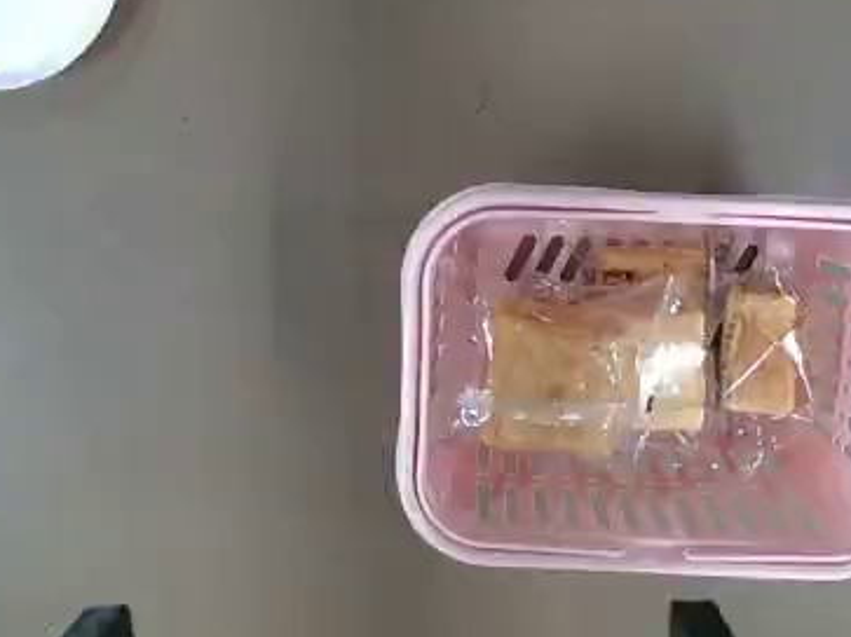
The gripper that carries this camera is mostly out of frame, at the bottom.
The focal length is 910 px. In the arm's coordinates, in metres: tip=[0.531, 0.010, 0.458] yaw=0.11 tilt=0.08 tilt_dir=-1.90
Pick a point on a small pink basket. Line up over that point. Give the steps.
Small pink basket: pixel (669, 382)
Spot straight below the gripper: (471, 249)
Gap right in the picture: about 0.112 m
Gap up in the picture: about -0.062 m
Picture right, in the arm's axes = (cos(yaw), sin(yaw)) = (cos(0.11), sin(0.11)) = (0.994, 0.110)
Picture up, in the arm's axes = (-sin(yaw), cos(yaw)) = (-0.110, 0.994)
Move = gap right * picture right + gap up * picture up = 0.112 * (0.994, 0.110) + (-0.062) * (-0.110, 0.994) = (0.118, -0.049) m
Target = tip + move = (0.531, 0.010) + (0.118, -0.049) = (0.649, -0.039) m
Length of the move = sqrt(0.118^2 + (-0.049)^2) = 0.128 m
Lined up to begin with (within 0.02 m)? 0.128 >= 0.02, so no
